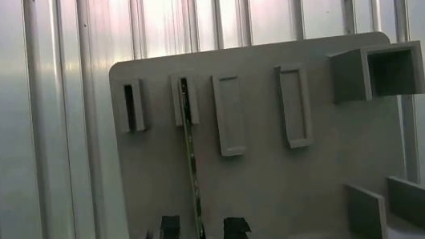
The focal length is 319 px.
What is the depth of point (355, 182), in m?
0.230
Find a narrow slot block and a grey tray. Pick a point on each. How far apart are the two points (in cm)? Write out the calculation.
Narrow slot block: at (186, 101), depth ~ 21.1 cm
Grey tray: at (269, 204), depth ~ 23.0 cm
Gap in the image plane ~ 9.7 cm
Depth gap = 23.0 - 21.1 = 1.9 cm
Distance = sqrt(gap in the image plane**2 + depth gap**2) = sqrt(9.7**2 + 1.9**2) = 9.9 cm
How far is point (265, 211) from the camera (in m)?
0.230
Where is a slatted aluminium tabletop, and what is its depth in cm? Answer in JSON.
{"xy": [21, 107], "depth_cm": 23.7}
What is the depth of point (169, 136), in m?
0.229
